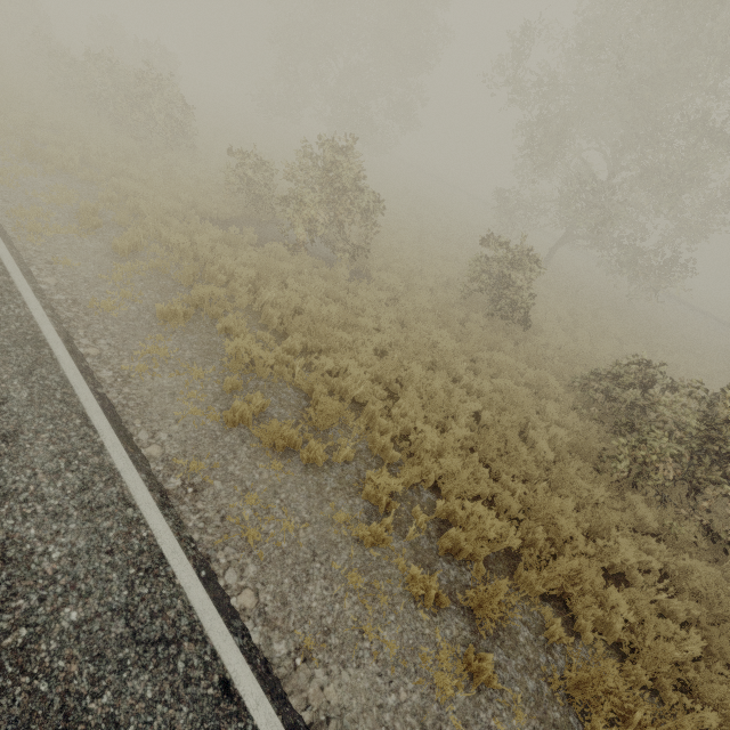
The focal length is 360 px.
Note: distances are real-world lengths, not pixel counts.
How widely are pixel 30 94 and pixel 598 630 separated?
26.3 meters

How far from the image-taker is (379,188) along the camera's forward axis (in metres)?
27.4

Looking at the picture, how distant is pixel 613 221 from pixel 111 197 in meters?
20.4

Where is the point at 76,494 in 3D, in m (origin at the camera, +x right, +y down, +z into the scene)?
(-3.23, 1.45, 4.10)

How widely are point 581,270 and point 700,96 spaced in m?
13.9

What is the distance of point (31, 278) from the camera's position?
22.3ft

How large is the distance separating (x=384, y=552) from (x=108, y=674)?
310cm

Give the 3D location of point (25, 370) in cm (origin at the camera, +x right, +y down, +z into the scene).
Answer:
(-477, 7, 513)

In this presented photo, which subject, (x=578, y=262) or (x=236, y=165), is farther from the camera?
(x=578, y=262)

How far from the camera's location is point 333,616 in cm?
417

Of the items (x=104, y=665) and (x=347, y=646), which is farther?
(x=347, y=646)

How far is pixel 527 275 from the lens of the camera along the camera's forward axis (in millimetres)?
11977

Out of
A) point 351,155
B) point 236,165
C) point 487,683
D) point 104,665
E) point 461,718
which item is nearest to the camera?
point 104,665

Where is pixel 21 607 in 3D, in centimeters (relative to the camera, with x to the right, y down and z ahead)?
(-302, 213, 321)

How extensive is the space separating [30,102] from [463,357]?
68.3 ft

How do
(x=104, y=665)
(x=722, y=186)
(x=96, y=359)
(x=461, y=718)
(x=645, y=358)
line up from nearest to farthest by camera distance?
(x=104, y=665) → (x=461, y=718) → (x=96, y=359) → (x=645, y=358) → (x=722, y=186)

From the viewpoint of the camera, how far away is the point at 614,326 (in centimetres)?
1788

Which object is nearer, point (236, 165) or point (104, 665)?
point (104, 665)

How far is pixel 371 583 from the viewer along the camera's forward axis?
181 inches

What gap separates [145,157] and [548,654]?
19282 mm

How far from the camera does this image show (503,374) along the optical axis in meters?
10.1

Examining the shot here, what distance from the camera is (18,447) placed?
4.26m

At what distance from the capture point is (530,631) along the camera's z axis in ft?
15.8
